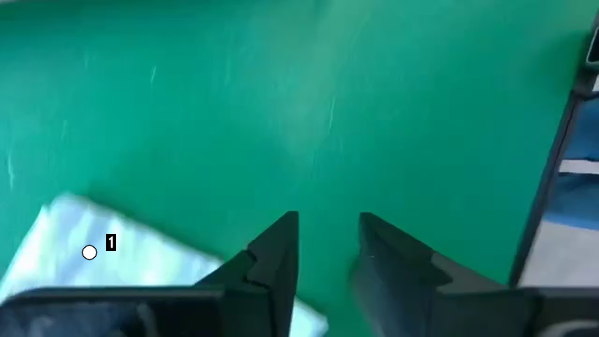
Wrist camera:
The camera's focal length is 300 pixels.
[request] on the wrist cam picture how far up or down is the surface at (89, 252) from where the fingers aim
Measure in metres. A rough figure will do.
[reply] 0.10 metres down
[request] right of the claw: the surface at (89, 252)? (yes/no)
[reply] no
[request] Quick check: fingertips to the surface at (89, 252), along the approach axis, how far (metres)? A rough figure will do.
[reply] 0.12 metres
